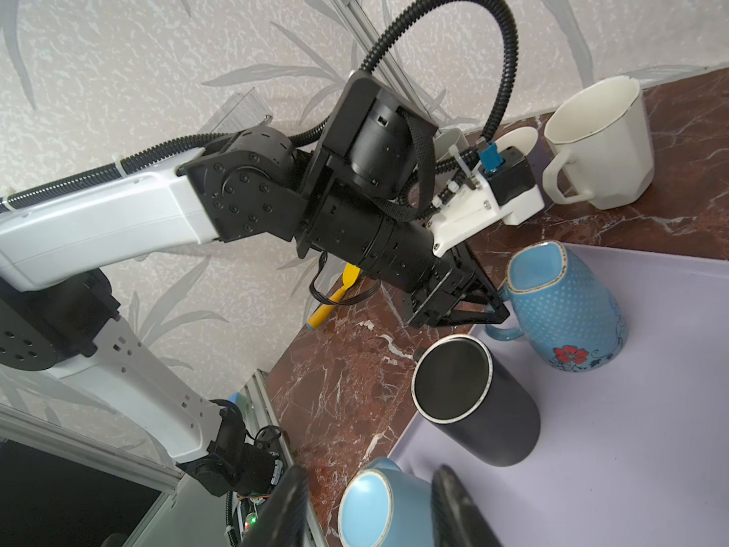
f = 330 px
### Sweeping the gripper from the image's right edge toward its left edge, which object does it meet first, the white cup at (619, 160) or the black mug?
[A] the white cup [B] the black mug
[A]

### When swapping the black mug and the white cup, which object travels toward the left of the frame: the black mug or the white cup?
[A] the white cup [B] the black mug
[A]

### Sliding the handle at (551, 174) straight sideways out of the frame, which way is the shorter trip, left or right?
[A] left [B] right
[B]

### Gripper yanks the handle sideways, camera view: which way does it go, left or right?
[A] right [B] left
[B]

